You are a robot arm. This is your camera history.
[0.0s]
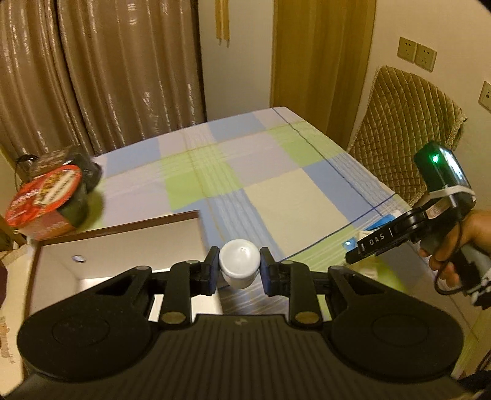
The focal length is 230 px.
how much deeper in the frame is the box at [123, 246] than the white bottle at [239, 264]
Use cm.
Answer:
13.1 cm
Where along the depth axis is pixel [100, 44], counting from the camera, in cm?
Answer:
89.5 cm
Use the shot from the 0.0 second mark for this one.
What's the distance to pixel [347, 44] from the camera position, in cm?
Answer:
67.1 cm
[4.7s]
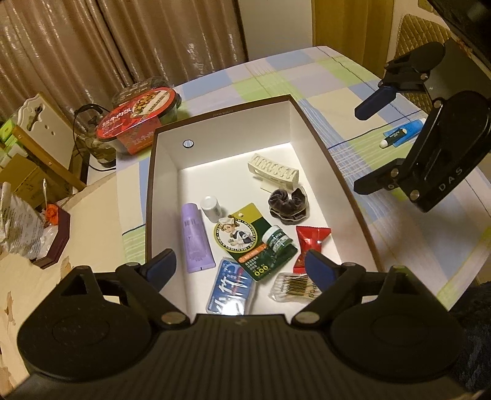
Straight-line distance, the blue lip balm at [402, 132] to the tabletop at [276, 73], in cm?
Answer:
39.6 cm
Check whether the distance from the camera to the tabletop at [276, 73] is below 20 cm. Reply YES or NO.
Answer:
NO
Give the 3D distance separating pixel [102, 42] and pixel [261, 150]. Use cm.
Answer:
133.3 cm
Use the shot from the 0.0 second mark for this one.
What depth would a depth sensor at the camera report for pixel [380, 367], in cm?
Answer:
3.4 cm
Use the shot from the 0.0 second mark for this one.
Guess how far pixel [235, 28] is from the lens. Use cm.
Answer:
73.6 cm
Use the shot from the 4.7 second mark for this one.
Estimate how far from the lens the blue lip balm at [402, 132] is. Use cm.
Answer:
40.6 cm
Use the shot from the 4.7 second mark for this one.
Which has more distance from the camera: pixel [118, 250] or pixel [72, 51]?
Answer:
Pixel [72, 51]
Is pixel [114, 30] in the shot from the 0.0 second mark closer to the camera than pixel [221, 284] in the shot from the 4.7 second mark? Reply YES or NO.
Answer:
NO
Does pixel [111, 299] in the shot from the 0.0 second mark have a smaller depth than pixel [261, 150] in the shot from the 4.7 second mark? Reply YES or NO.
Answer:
YES
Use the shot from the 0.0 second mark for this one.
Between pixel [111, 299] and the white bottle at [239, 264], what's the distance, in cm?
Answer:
8.8 cm
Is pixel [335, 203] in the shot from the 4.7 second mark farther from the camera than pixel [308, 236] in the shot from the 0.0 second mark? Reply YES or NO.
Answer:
NO
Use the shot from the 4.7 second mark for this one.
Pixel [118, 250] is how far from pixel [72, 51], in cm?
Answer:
126.8 cm
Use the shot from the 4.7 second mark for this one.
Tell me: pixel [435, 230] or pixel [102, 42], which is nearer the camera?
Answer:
Pixel [435, 230]
